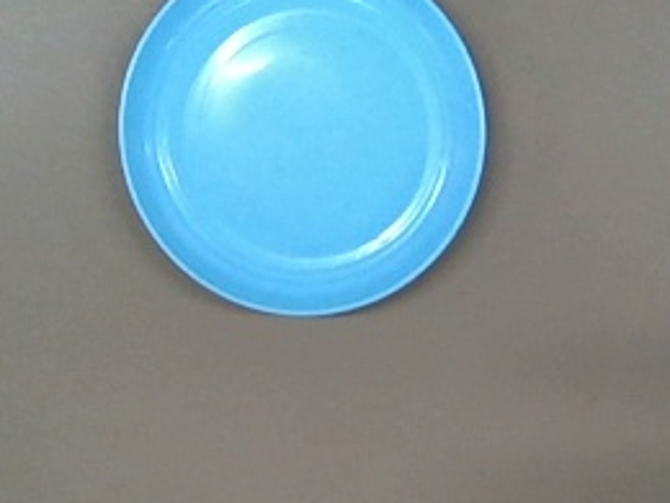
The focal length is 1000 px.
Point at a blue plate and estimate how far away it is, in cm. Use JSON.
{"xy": [302, 94], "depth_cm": 55.9}
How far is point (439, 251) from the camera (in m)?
0.558
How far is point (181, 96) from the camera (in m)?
0.555
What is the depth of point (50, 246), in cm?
57.9
